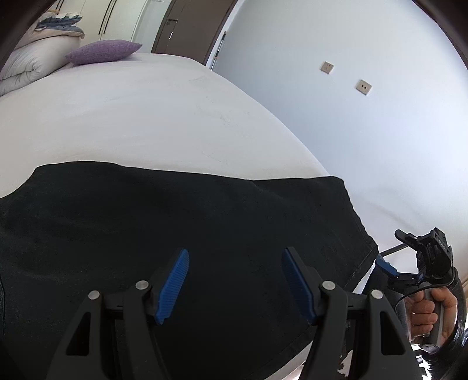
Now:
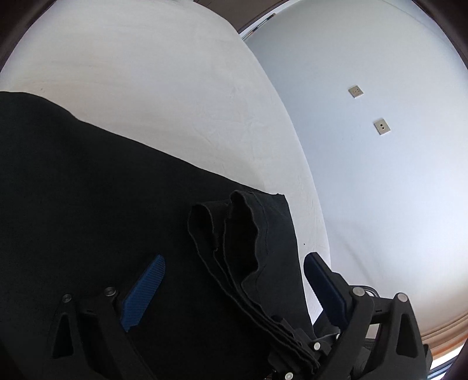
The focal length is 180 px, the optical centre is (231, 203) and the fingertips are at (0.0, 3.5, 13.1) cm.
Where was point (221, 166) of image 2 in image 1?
[234, 172]
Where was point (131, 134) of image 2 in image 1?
[164, 167]
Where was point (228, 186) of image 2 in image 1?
[243, 186]
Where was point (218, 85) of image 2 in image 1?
[209, 120]
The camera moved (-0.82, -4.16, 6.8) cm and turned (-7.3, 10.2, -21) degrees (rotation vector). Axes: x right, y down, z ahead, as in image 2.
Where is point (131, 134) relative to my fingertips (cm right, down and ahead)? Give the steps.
Same point in image 1: (164, 167)
Lens distortion: too large to triangulate
Estimated depth ≈ 13.0 cm
Right of the camera ≈ -8.7 cm
Down from the camera ≈ -6.0 cm
From the fingertips = (right, down, depth) - fingertips = (-8.7, -6.0, 13.0) - (0.0, 3.5, 13.1) = (-8.7, -9.5, -0.1) cm
Would closing now pinch that exact spot? no
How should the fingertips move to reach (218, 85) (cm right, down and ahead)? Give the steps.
Same point in image 1: (209, 120)
Lens distortion: too large to triangulate
Estimated depth ≈ 24.4 cm
Right of the camera ≈ -2.1 cm
Down from the camera ≈ -18.9 cm
From the fingertips = (right, down, depth) - fingertips = (-2.1, -18.9, 24.4) - (0.0, 3.5, 13.1) = (-2.1, -22.4, 11.3) cm
Would closing now pinch that exact spot? no
